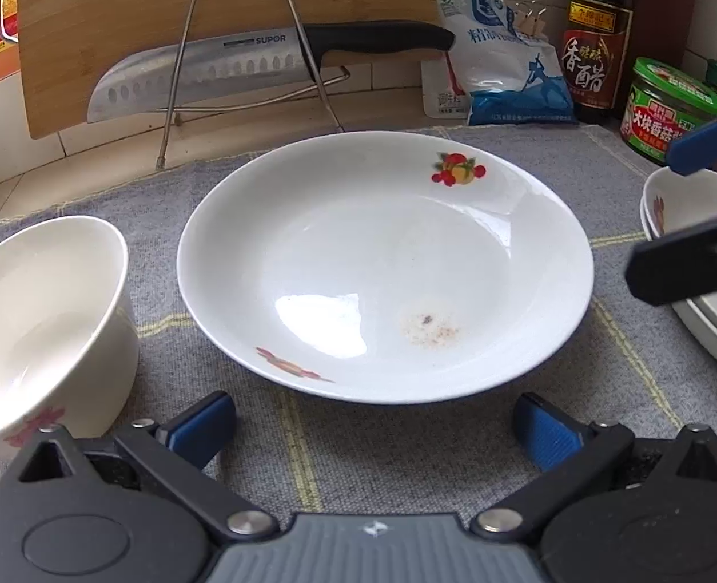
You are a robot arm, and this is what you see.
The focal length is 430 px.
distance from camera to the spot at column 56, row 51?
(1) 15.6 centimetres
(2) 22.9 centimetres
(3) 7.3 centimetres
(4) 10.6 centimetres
2
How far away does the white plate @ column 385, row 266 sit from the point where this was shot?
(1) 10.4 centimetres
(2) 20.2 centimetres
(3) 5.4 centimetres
2
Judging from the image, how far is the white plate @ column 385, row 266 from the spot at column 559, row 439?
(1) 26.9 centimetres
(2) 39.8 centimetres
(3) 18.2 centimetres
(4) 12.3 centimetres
4
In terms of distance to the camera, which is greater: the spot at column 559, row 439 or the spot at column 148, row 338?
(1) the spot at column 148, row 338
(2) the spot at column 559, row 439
1
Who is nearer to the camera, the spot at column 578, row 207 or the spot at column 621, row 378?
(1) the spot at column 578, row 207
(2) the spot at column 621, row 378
2
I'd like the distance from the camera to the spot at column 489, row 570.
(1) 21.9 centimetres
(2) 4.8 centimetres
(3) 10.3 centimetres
2
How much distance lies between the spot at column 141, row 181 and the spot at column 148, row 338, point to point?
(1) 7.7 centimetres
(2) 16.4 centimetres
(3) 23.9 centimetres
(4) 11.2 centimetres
2
